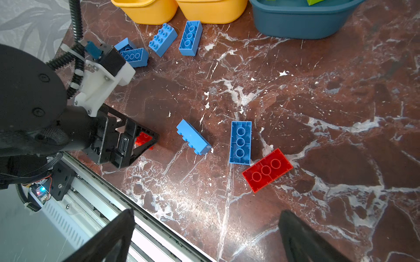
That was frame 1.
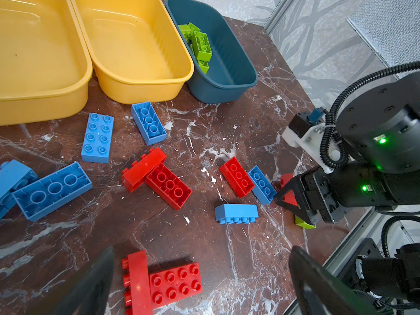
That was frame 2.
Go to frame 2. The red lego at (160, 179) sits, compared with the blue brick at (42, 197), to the right in the photo.
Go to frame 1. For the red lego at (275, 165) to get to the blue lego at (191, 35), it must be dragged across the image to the left.
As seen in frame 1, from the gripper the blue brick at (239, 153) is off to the right.
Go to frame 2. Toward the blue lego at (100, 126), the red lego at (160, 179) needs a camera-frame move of 84 millimeters left, 73 millimeters up and 14 millimeters back.
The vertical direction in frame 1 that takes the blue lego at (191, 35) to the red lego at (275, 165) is down.
